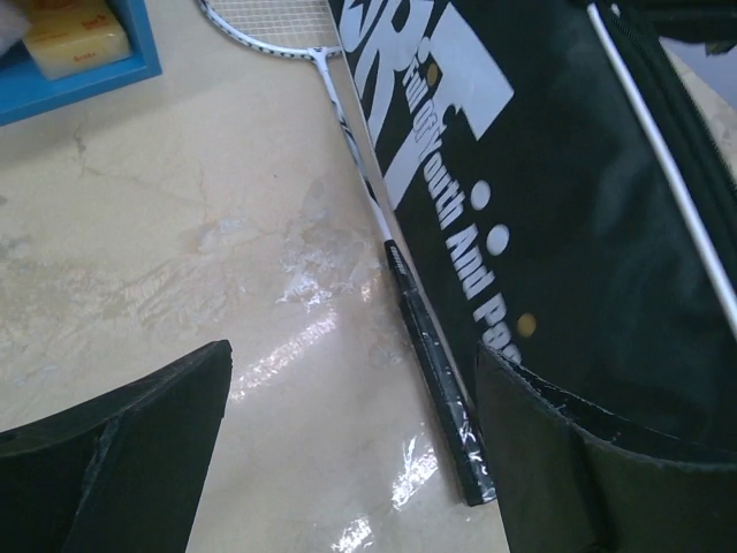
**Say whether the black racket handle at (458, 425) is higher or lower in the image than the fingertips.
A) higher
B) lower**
B)

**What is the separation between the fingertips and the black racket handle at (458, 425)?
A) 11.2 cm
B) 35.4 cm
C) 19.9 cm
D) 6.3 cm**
C)

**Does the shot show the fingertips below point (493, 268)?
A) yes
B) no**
A)

